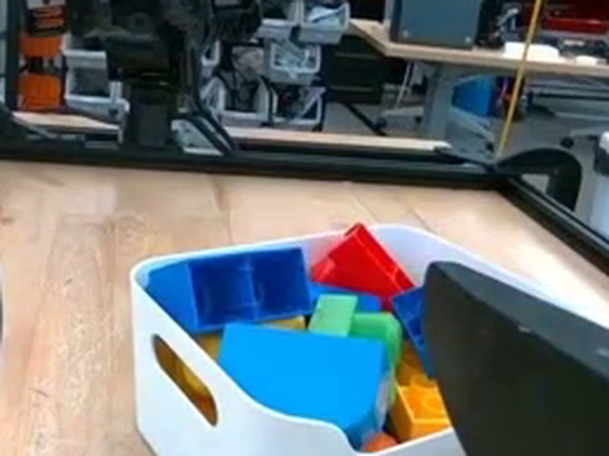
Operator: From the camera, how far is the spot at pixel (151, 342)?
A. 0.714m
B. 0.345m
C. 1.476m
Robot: B. 0.345m
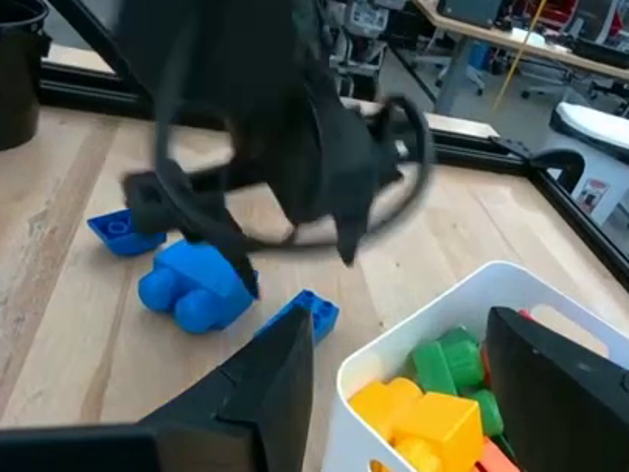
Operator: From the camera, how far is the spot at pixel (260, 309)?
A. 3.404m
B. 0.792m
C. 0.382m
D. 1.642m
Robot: C. 0.382m
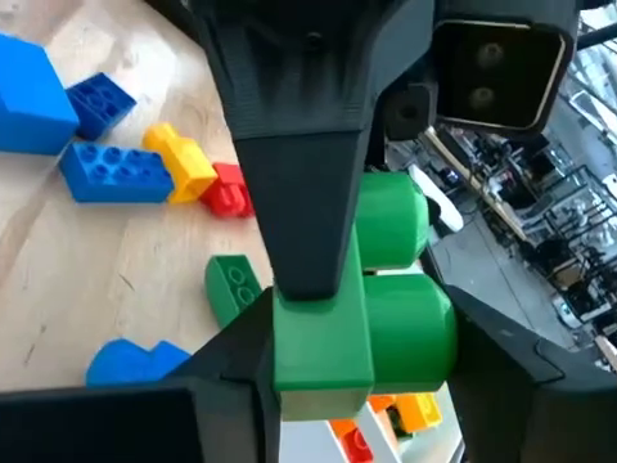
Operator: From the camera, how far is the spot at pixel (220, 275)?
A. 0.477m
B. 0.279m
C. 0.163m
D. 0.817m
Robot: B. 0.279m
